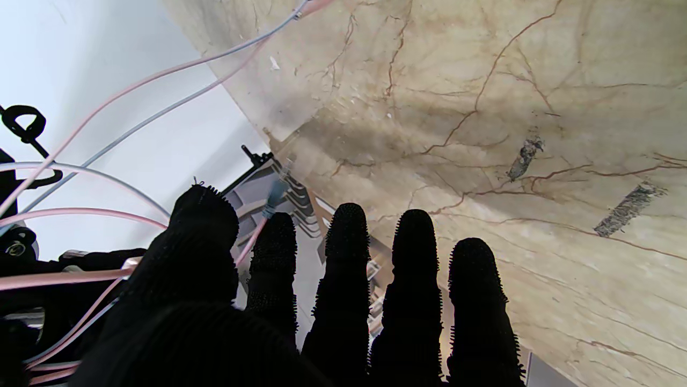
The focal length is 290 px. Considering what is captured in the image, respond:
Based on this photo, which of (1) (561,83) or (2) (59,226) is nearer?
(1) (561,83)

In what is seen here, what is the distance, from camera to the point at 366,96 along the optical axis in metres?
0.26

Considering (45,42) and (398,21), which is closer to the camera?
(398,21)

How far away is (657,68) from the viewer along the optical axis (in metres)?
0.10

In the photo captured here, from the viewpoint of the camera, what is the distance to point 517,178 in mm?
189

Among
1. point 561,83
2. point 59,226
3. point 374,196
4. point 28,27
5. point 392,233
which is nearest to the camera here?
point 561,83

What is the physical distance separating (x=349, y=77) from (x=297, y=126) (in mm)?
248

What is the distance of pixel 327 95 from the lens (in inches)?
12.65

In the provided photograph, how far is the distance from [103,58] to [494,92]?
1574 mm

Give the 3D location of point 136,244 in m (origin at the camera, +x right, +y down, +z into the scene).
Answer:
(-1.058, 0.218, 1.555)

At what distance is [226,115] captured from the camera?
1.51 meters

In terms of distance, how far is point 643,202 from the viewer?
136mm

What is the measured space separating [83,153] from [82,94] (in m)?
0.25

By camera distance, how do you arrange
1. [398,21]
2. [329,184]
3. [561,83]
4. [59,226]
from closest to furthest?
[561,83] → [398,21] → [329,184] → [59,226]

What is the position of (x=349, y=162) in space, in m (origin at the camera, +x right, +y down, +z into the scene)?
(0.021, -0.059, 0.421)

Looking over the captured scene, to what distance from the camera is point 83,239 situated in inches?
56.28

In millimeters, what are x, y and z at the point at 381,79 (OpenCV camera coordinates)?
(36, -96, 228)

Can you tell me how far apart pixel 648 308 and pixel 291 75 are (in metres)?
0.38

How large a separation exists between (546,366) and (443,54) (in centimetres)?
43.9

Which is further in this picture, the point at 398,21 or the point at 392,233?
the point at 392,233

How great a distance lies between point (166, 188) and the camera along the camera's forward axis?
1.52 metres

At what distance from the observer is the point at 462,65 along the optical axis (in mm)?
161

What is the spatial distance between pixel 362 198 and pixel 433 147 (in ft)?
0.88
